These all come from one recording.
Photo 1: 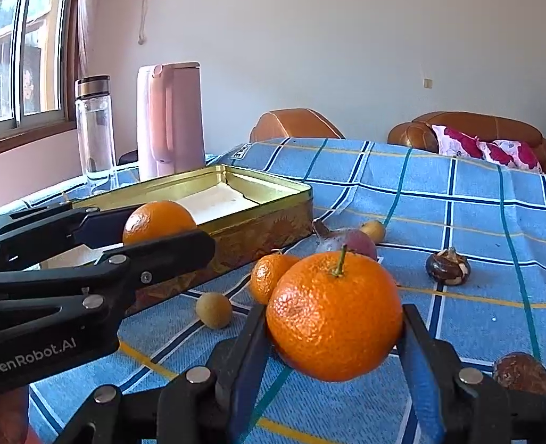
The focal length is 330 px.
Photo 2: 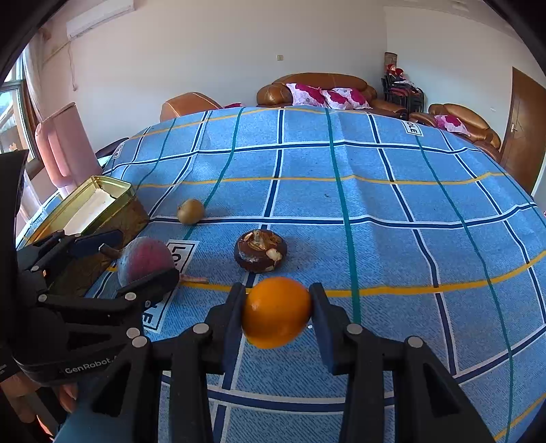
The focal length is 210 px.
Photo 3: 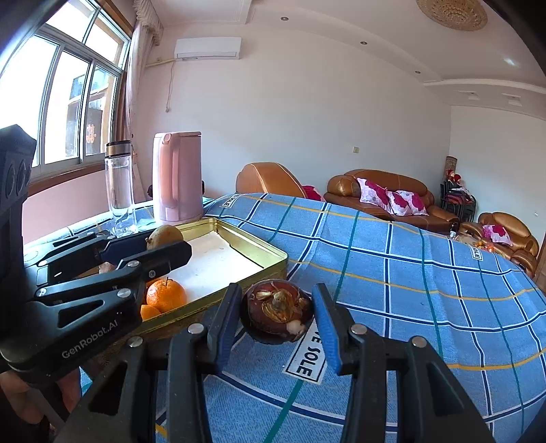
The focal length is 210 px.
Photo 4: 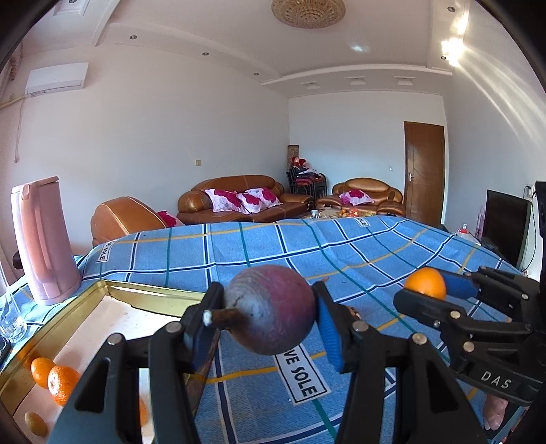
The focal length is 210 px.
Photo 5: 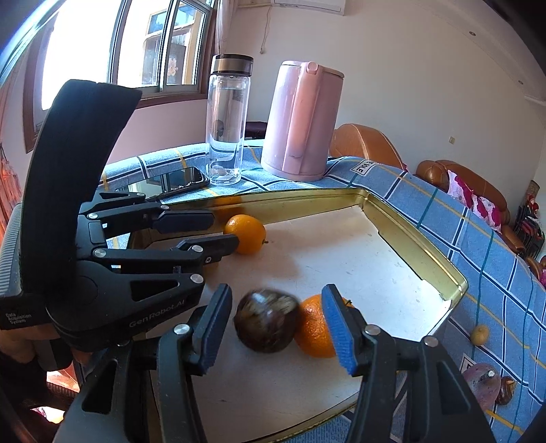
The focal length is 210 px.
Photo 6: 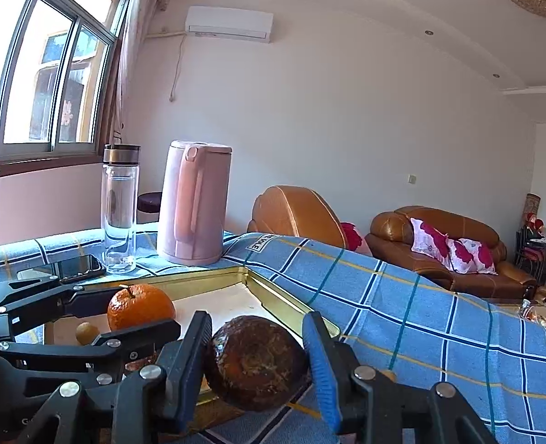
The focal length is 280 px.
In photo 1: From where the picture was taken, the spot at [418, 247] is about 316mm away.
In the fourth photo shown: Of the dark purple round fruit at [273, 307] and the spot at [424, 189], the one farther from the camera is the spot at [424, 189].
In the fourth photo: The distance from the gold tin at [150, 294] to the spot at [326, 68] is 4121mm.
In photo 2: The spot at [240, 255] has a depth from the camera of 156mm.
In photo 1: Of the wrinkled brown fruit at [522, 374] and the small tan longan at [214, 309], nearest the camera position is the wrinkled brown fruit.
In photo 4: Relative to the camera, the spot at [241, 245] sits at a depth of 413mm.
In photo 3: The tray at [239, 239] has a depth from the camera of 349mm.
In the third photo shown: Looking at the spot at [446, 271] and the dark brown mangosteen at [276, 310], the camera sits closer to the dark brown mangosteen at [276, 310].
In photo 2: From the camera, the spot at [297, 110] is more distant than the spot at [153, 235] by 105mm.
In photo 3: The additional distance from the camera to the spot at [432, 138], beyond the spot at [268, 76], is 771mm.
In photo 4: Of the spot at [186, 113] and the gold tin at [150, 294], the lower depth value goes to the gold tin at [150, 294].
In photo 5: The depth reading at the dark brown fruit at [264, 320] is 115mm.
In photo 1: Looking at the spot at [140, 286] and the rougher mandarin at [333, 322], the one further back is the spot at [140, 286].
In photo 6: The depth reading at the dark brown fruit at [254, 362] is 90mm.
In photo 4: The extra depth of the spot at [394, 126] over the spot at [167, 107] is 1048mm.
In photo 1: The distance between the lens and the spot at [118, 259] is 113mm.
